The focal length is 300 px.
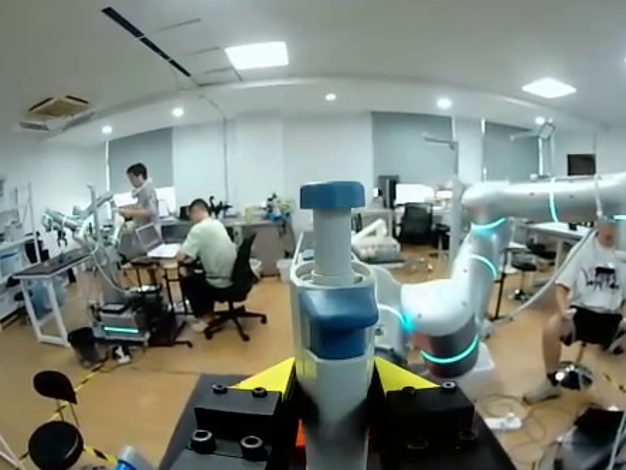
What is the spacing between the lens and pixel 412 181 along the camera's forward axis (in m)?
5.40

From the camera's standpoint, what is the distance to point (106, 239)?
8.256 feet

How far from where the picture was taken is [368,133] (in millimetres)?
5209

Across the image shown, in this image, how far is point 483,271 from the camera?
0.53 meters

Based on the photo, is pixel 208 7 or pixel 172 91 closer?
pixel 208 7

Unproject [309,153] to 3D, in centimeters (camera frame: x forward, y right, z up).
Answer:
(522.7, -7.1, 144.9)

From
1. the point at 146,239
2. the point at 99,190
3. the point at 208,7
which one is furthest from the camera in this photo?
the point at 99,190

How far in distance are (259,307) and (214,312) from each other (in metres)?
0.51

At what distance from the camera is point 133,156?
512.1 centimetres

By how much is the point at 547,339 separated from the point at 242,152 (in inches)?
197.86

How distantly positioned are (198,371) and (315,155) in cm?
418.7

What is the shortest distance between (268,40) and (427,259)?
3.69 metres

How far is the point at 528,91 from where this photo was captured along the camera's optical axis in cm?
316.5

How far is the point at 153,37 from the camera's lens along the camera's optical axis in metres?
1.88

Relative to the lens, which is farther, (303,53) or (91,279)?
(91,279)

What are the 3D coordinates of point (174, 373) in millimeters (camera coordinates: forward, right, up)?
(1893, -1038, -1005)

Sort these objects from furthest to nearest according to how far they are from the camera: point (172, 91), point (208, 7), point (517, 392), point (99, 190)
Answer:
point (99, 190)
point (172, 91)
point (208, 7)
point (517, 392)

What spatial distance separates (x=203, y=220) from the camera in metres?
2.38

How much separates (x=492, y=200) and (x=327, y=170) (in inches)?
189.47

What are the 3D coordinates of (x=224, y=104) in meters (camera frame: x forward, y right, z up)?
(4.074, -1.340, 1.963)

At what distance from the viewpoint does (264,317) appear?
2.68 m

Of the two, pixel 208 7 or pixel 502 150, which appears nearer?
pixel 208 7

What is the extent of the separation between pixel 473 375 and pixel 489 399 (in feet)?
0.92
